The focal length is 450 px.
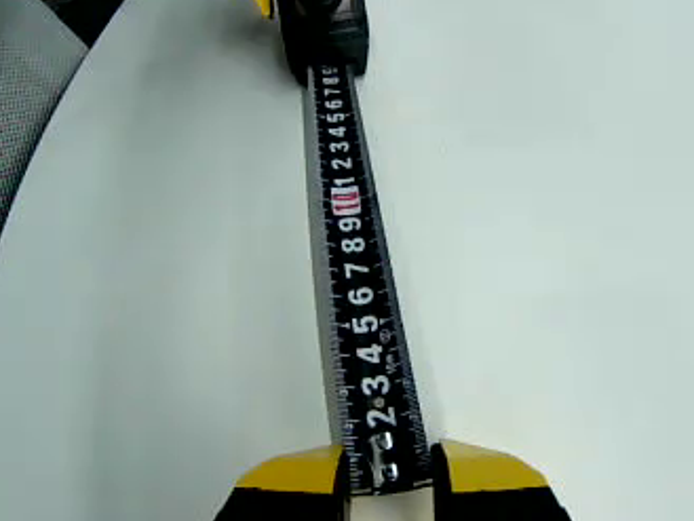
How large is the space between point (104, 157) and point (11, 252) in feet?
0.245

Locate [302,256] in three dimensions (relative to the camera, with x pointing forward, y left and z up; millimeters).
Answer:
(170, 17, 2)

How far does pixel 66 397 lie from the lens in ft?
0.483

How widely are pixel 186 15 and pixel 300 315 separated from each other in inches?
10.92

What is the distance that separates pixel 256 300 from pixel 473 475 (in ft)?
0.330

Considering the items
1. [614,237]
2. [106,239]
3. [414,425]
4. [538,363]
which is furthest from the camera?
[106,239]

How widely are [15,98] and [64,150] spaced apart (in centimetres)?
9.3

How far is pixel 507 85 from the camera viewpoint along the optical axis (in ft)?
0.700

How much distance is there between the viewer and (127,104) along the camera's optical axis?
0.795ft

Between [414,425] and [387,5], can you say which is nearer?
[414,425]

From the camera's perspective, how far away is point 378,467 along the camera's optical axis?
0.367 feet

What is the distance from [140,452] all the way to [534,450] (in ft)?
0.431

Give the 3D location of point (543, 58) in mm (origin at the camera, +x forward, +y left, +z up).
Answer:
(225, -114, 118)

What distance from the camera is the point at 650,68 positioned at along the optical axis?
0.713ft

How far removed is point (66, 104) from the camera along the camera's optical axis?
0.257 meters

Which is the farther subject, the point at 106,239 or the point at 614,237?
the point at 106,239

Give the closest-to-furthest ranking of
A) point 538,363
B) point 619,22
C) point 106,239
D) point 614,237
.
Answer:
point 538,363
point 614,237
point 106,239
point 619,22

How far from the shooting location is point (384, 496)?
0.383 feet

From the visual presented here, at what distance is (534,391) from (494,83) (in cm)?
16.0

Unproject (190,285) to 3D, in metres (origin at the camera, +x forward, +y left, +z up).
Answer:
(0.168, 0.061, -0.010)

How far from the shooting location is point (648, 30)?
0.798ft

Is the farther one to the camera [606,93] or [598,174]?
[606,93]

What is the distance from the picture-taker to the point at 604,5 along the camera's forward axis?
264 millimetres
